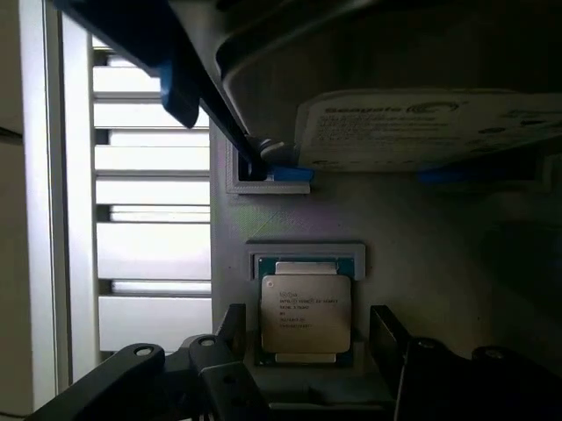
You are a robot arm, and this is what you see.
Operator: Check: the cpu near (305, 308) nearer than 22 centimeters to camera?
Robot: yes
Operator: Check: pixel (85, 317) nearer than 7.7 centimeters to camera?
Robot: no
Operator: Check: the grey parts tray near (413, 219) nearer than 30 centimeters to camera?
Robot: yes
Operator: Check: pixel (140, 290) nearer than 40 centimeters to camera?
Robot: yes
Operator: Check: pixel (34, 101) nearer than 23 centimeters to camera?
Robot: yes
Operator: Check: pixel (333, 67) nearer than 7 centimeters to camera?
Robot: yes
